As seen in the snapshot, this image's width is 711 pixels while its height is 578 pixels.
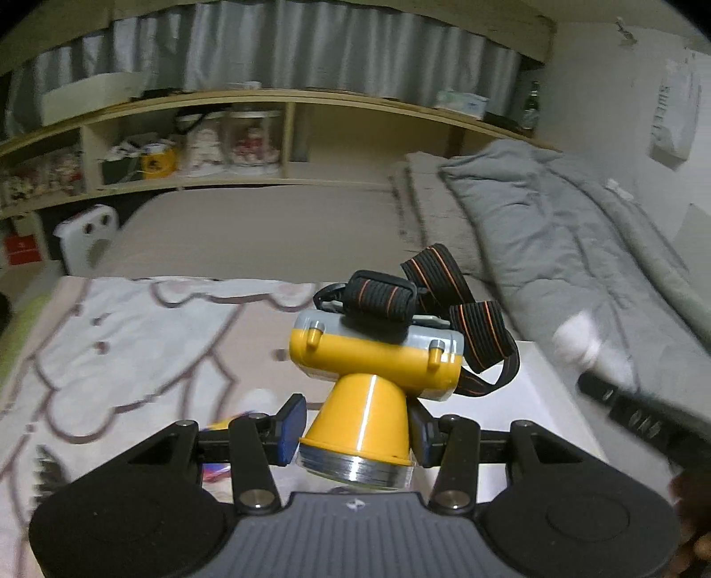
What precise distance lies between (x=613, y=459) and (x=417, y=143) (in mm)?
1212

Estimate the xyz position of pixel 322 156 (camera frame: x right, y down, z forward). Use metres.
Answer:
(-0.124, -0.636, 1.139)

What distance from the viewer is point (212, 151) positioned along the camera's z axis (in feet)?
2.972

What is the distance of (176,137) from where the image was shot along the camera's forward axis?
34.23 inches

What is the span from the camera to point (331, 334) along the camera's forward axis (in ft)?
0.434

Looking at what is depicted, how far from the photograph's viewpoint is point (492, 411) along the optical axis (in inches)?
16.93

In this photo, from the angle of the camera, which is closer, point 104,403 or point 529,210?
point 104,403

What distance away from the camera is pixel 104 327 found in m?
0.415

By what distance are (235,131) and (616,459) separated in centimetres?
125.2

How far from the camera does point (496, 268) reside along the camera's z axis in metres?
0.637

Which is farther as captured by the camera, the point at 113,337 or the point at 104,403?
the point at 113,337

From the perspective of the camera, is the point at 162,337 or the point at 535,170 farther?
the point at 535,170

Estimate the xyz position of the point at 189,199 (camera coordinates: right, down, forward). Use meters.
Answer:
(-0.475, -0.358, 0.817)

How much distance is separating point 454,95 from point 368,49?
0.362m

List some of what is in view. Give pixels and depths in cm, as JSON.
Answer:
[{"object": "patterned pink-and-white sheet", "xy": [133, 347], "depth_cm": 40.6}, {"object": "wooden shelf", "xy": [285, 173], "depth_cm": 94.8}, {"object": "white chair", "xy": [87, 235], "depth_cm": 74.3}]

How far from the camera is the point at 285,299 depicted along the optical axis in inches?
21.04

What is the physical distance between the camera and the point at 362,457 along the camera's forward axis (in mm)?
106
